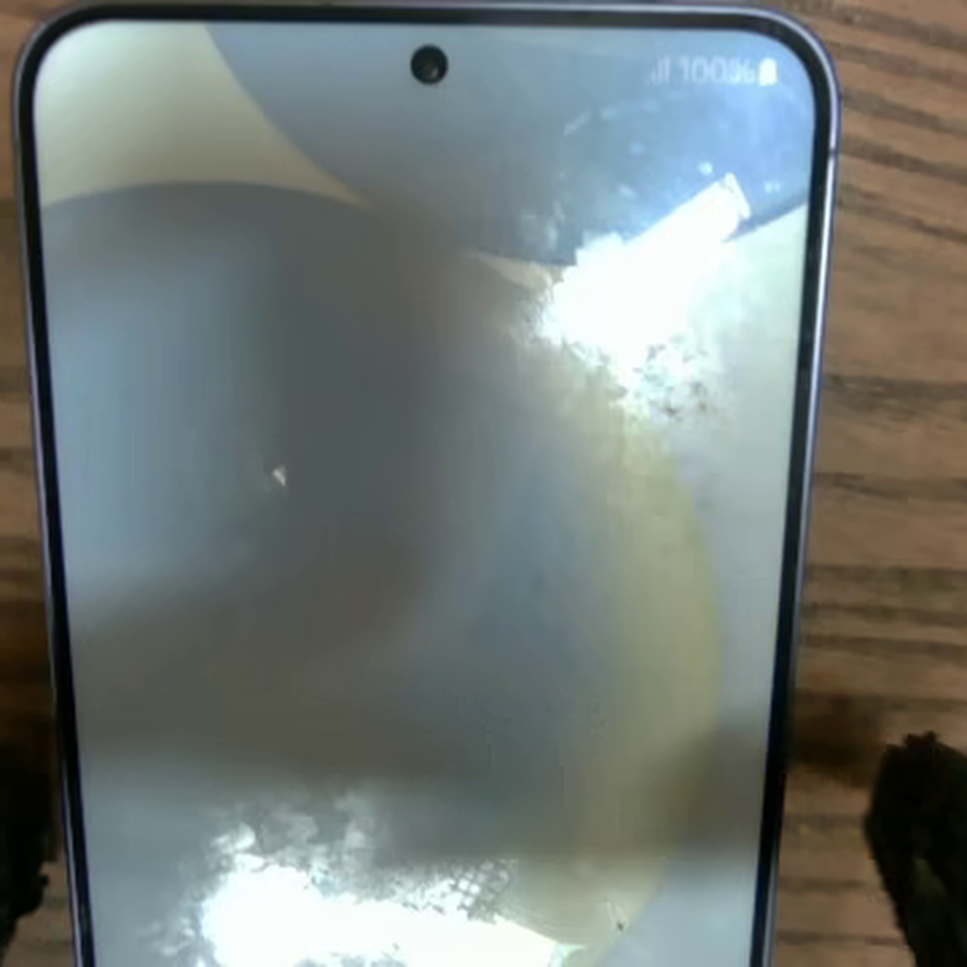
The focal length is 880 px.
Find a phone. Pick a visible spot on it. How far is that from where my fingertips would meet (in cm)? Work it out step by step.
Where the fingertips would meet: pixel (428, 793), depth ~ 9.5 cm
Phone: pixel (425, 232), depth ~ 8.2 cm
Ahead = object depth - fingertip depth = 8.2 - 9.5 = -1.3 cm
Right of the fingertips ~ 0.0 cm
Down from the fingertips ~ -5.7 cm
Straight-line distance = sqrt(ahead**2 + right**2 + down**2) = sqrt((-1.3)**2 + 0.0**2 + (-5.7)**2) = 5.8 cm
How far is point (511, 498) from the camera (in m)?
0.086
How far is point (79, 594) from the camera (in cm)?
8.8
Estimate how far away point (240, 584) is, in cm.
8.7
